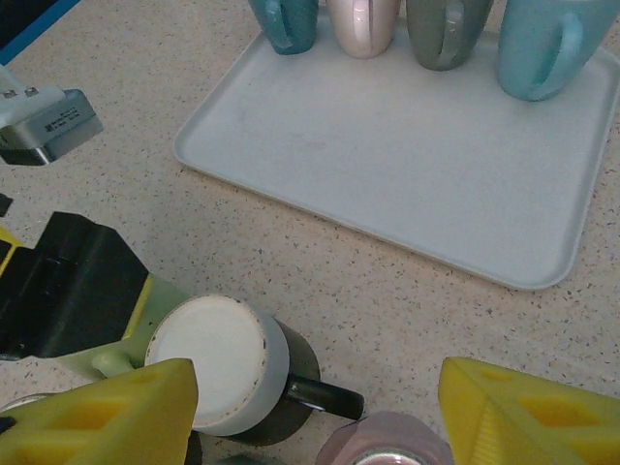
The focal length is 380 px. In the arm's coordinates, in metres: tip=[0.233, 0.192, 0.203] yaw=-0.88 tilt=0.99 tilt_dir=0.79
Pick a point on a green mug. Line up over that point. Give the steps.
Green mug: at (163, 302)
Spot straight below the gripper: (357, 419)
Offset right in the picture ≈ -0.120 m
Offset up in the picture ≈ 0.070 m
Picture right, in the arm's axes = (cos(yaw), sin(yaw)) = (cos(-0.88), sin(-0.88)) = (0.637, -0.771)
Picture up, in the arm's axes = (-sin(yaw), cos(yaw)) = (0.771, 0.637)
Move = offset right × picture right + offset up × picture up = -0.120 × (0.637, -0.771) + 0.070 × (0.771, 0.637) = (-0.022, 0.137) m
New position = tip + move = (0.233, 0.192) + (-0.022, 0.137) = (0.211, 0.329) m
Distance to move = √((-0.022)² + 0.137²) = 0.139 m
Already lined up (within 0.02 m)? 0.139 ≥ 0.02, so no
